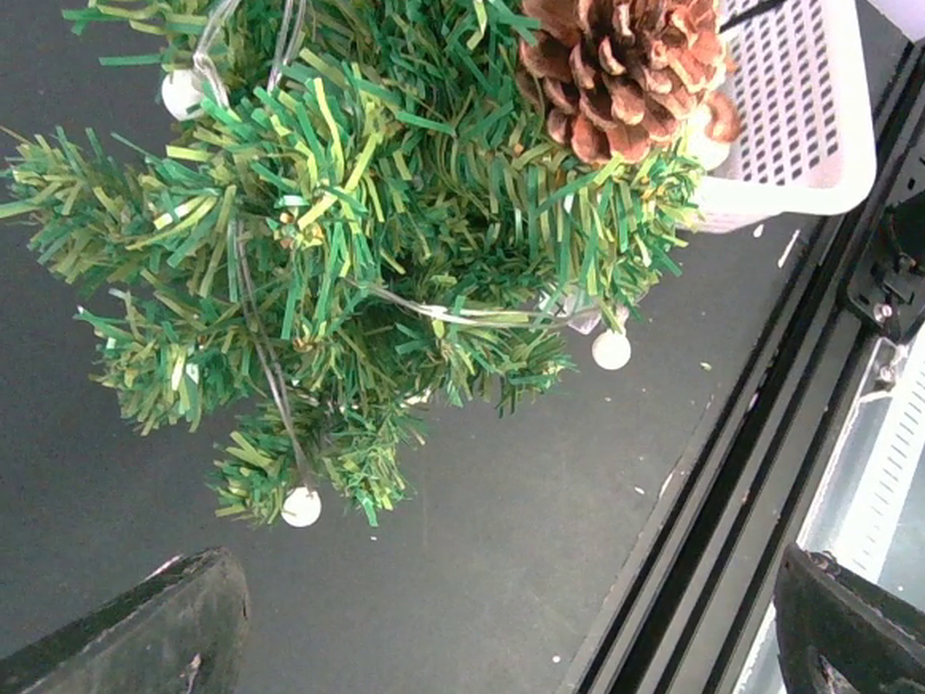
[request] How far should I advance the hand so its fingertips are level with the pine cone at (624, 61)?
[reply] about 6.1 centimeters
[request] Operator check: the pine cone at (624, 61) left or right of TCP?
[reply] right
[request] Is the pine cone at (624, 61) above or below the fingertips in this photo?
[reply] above
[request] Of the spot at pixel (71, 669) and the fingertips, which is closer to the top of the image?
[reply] the fingertips
